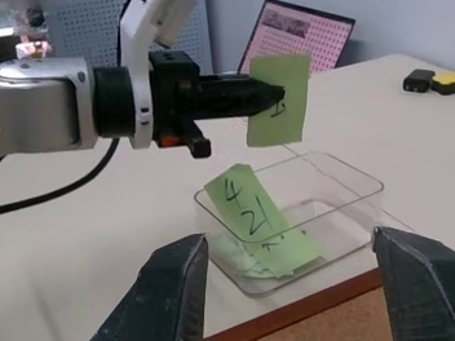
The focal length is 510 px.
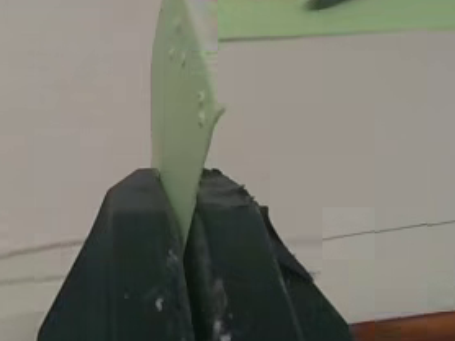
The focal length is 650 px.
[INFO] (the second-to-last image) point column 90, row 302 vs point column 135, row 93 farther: point column 90, row 302
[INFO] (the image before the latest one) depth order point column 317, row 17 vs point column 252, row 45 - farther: point column 252, row 45
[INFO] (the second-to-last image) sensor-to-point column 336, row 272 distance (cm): 40.4
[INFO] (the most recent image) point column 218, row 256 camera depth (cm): 7.0
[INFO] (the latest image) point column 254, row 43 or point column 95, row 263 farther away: point column 254, row 43
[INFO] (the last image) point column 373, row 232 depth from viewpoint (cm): 32.3
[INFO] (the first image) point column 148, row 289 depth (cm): 7.4
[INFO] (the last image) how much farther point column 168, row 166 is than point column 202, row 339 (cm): 2.4
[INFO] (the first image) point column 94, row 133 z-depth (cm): 33.1
